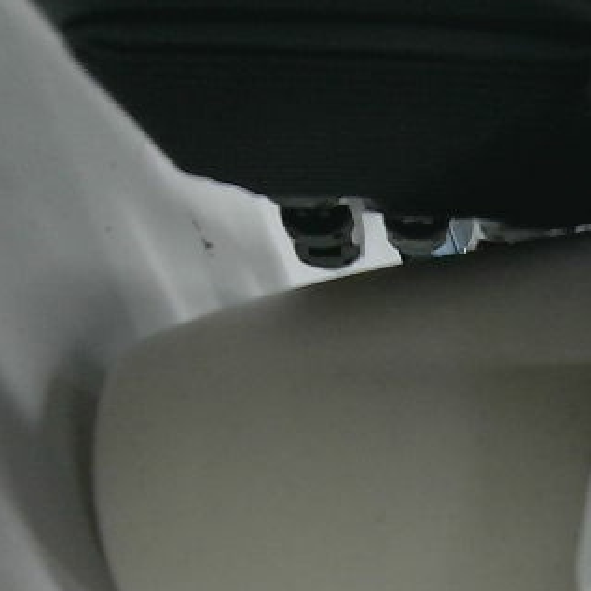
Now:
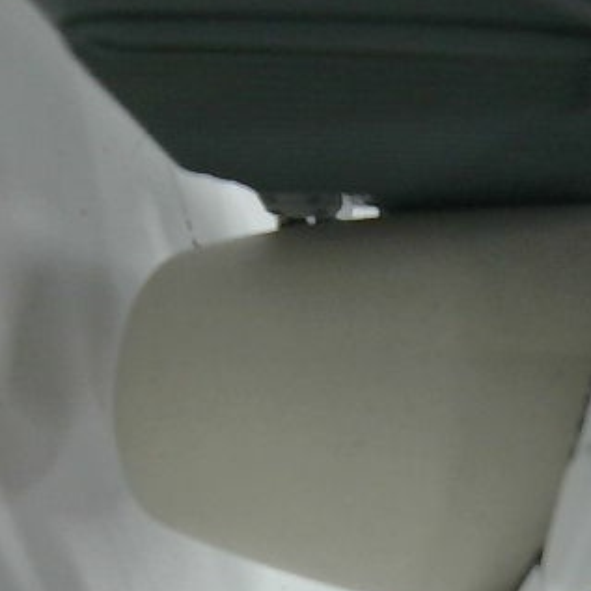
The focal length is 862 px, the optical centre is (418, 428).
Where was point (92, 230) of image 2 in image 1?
[117, 244]
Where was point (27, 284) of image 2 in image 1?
[76, 307]
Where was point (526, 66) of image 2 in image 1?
on the gripper
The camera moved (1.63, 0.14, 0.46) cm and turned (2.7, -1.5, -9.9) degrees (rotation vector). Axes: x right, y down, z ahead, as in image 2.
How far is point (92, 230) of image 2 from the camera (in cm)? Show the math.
Match in image 1: (117, 244)
Lens distortion: small
Corrected for the turn = (117, 244) rotated by (-2.7, 1.5, 9.9) degrees = (177, 241)
Disparity in x = 177 - 92 = 85 px
Pixels from centre = 177 - 418 = -241 px
Depth = (focal length * move right - pixels from centre * move ahead) / disparity = (862 * 1.63 - (-241) * 0.46) / 85 = (1405.06 - (-110.86)) / 85 = 1515.92 / 85 = 17.8 cm
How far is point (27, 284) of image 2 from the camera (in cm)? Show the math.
Match in image 1: (76, 307)
Lens distortion: small
Corrected for the turn = (76, 307) rotated by (-2.7, 1.5, 9.9) degrees = (126, 295)
Disparity in x = 126 - 27 = 99 px
Pixels from centre = 126 - 418 = -292 px
Depth = (focal length * move right - pixels from centre * move ahead) / disparity = (862 * 1.63 - (-292) * 0.46) / 99 = (1405.06 - (-134.32)) / 99 = 1539.38 / 99 = 15.5 cm
